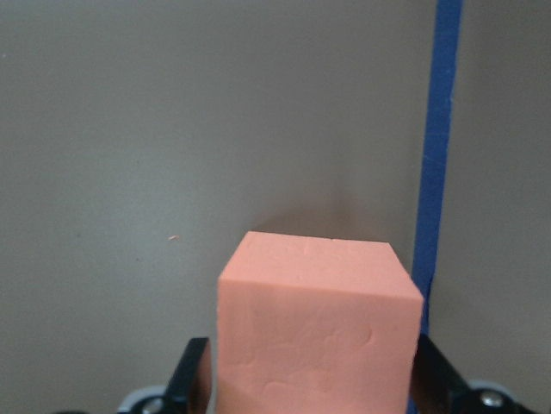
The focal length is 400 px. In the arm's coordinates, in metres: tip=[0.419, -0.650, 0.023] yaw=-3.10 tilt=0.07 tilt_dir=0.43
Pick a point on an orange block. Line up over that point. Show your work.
Orange block: at (320, 314)
Where the gripper would land: (307, 352)
Gap right in the image ~ 0.004 m
Gap up in the image ~ 0.033 m
Image right, in the arm's axes = (cos(yaw), sin(yaw)) = (cos(-3.10), sin(-3.10)) = (-0.999, -0.042)
Image up, in the arm's axes = (-sin(yaw), cos(yaw)) = (0.042, -0.999)
Move = gap right * image right + gap up * image up = 0.004 * (-0.999, -0.042) + 0.033 * (0.042, -0.999) = (-0.003, -0.033) m
Target = tip + move = (0.419, -0.650) + (-0.003, -0.033) = (0.416, -0.683) m
Distance to move = sqrt((-0.003)**2 + (-0.033)**2) = 0.033 m
Lined up to begin with (within 0.02 m)? 0.033 >= 0.02, so no
